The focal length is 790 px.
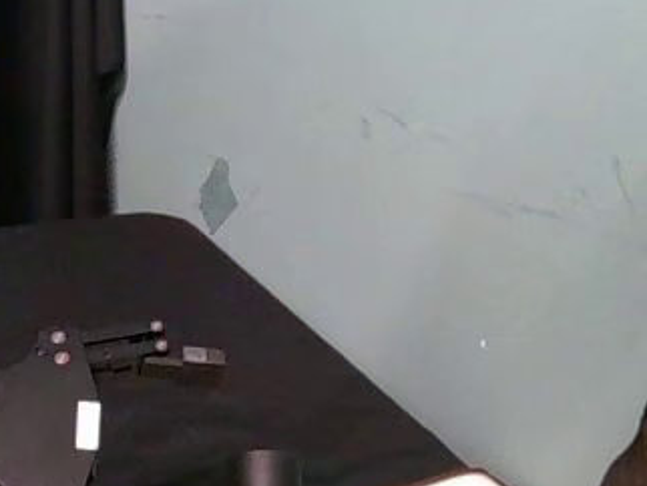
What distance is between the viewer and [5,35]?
878 mm

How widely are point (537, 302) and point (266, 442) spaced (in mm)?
183

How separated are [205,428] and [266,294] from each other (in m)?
0.195

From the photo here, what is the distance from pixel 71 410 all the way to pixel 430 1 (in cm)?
36.3

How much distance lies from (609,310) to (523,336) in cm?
6.0

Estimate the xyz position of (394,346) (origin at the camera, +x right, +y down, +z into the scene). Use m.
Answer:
(0.049, 0.074, 0.568)

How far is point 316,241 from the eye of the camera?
642mm

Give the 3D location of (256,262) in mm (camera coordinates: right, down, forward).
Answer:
(-62, 18, 719)

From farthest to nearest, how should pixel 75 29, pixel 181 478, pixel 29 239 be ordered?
pixel 75 29 → pixel 29 239 → pixel 181 478

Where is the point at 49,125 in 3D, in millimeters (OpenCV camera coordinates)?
(-313, -135, 888)

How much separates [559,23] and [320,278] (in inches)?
10.59

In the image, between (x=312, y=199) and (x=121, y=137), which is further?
(x=121, y=137)

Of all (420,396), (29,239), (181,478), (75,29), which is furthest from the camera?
(75,29)

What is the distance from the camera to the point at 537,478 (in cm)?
47.9

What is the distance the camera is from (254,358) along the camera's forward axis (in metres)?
0.578

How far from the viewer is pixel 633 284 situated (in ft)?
1.392

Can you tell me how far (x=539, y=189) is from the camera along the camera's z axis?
0.469 meters

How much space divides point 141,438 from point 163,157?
43.8cm

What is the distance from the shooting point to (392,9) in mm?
554

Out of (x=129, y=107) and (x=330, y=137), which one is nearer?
(x=330, y=137)

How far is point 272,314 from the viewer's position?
0.644 metres

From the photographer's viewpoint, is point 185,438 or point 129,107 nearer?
point 185,438

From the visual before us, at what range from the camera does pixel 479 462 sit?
0.513m
